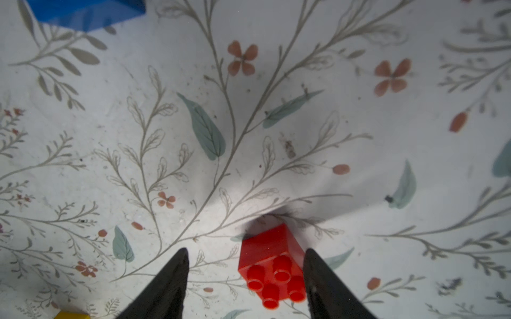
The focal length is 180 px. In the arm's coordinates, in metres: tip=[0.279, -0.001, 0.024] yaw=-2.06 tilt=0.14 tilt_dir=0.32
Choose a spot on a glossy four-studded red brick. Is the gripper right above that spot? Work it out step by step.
Glossy four-studded red brick: at (272, 265)
Where the gripper would land: (250, 245)
Offset right in the picture ≈ 0.013 m
Offset up in the picture ≈ -0.002 m
Picture right, in the arm's axes = (cos(yaw), sin(yaw)) = (cos(-2.06), sin(-2.06)) = (-0.470, -0.883)
Picture up, in the arm's axes = (-sin(yaw), cos(yaw)) = (0.883, -0.470)
Move = offset right · picture right + offset up · picture up = 0.013 · (-0.470, -0.883) + (-0.002) · (0.883, -0.470) = (-0.008, -0.011) m
New position = tip + move = (0.279, -0.001) + (-0.008, -0.011) = (0.271, -0.012) m
Distance to move = √((-0.008)² + (-0.011)²) = 0.014 m
Lined up (within 0.02 m)? 0.014 < 0.02, so yes
